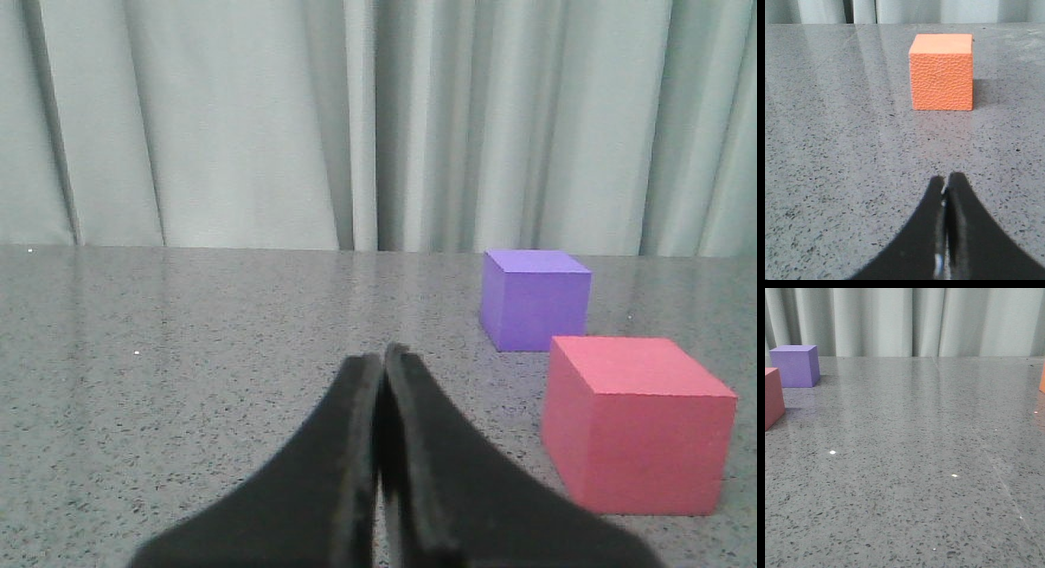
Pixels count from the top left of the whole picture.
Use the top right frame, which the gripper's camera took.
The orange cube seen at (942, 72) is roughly 2 inches across.
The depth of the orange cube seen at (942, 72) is 12 inches.
